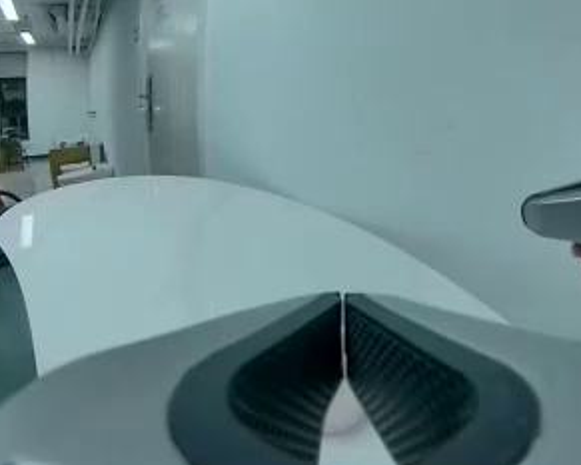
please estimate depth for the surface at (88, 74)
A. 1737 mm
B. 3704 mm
B
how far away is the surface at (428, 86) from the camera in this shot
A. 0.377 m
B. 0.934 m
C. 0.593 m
A
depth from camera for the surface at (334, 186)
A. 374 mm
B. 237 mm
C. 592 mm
C
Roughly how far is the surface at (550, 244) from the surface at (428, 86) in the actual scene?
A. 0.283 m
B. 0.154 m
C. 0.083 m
A
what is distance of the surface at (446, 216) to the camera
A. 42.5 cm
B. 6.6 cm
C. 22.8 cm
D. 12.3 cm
A
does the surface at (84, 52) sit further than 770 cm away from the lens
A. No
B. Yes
A
